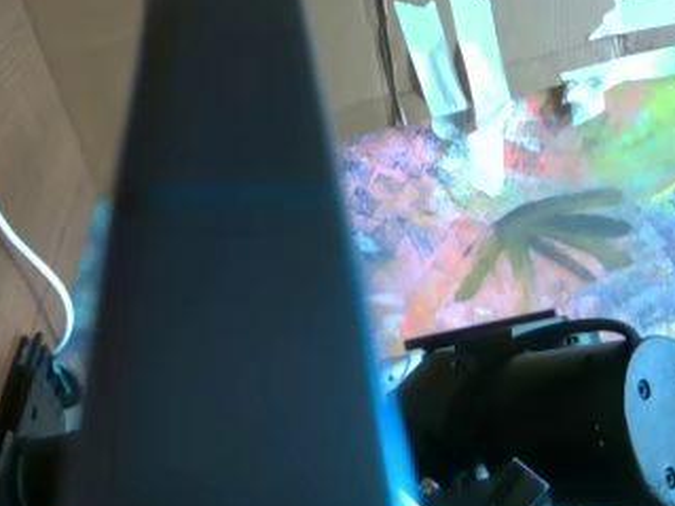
Is the spot at pixel (578, 367) or is the spot at pixel (671, 303) the farther one from the camera? Use a full sentence.
=> Of the spot at pixel (578, 367) and the spot at pixel (671, 303), the one farther from the camera is the spot at pixel (671, 303).
Is the spot at pixel (37, 248) or is the spot at pixel (625, 51) the farther one from the camera? Use a full sentence.
=> Of the spot at pixel (37, 248) and the spot at pixel (625, 51), the one farther from the camera is the spot at pixel (625, 51).
Is the spot at pixel (432, 295) or is the spot at pixel (582, 24) the farther one from the camera? Use a full sentence.
=> Of the spot at pixel (432, 295) and the spot at pixel (582, 24), the one farther from the camera is the spot at pixel (432, 295).
dist the spot at pixel (37, 248) to the spot at pixel (432, 295)? Use a full sentence.
=> The straight-line distance between the spot at pixel (37, 248) and the spot at pixel (432, 295) is 70.4 centimetres.
